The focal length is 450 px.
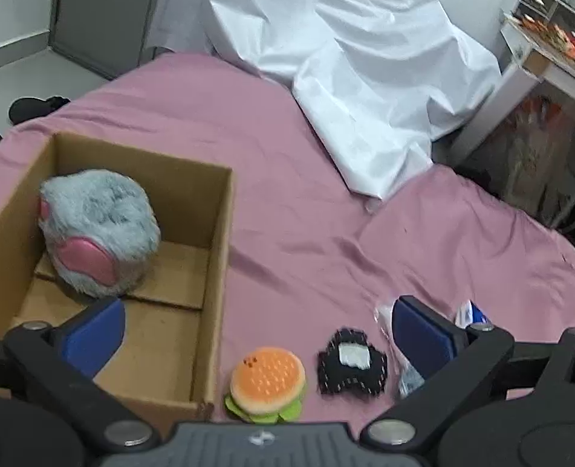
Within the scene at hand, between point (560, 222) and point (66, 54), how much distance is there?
1681 mm

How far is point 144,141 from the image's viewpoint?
19.12 inches

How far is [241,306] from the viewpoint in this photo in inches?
14.69

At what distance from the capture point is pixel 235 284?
1.266 feet

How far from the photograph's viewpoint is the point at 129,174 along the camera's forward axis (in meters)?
0.343

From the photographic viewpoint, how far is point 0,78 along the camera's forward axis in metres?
1.220

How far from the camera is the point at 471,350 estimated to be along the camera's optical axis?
3.42 inches

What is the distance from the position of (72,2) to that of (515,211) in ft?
4.970

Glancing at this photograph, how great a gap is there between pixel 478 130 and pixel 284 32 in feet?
1.281

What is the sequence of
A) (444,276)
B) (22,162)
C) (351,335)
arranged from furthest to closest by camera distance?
1. (444,276)
2. (22,162)
3. (351,335)

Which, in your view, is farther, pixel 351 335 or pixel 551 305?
pixel 551 305

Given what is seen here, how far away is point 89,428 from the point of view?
6.0cm

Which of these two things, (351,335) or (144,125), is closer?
(351,335)

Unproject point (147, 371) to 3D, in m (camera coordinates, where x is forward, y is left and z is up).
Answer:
(0.305, 0.099, -0.101)

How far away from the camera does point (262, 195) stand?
0.484 meters

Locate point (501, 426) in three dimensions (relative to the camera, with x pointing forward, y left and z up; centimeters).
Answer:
(6.0, -3.4, -3.1)

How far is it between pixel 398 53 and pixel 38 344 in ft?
2.488

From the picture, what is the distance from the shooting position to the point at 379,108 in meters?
0.726

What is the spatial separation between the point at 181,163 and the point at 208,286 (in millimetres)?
97

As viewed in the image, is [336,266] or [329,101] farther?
[329,101]

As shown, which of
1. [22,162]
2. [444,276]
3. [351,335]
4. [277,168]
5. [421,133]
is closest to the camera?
[351,335]

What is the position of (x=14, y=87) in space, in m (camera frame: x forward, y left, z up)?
(1.216, 0.888, 0.463)

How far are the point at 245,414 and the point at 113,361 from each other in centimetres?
10.1
